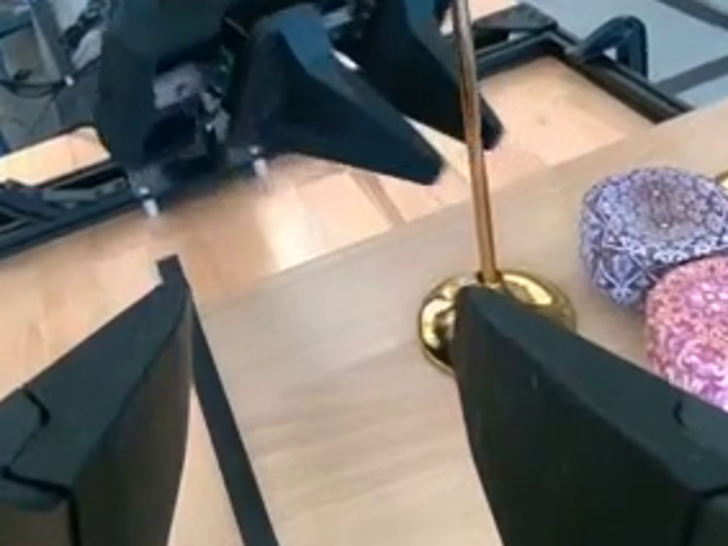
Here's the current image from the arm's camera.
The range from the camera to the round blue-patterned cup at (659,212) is 0.344 m.
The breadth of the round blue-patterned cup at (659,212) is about 0.065 m.
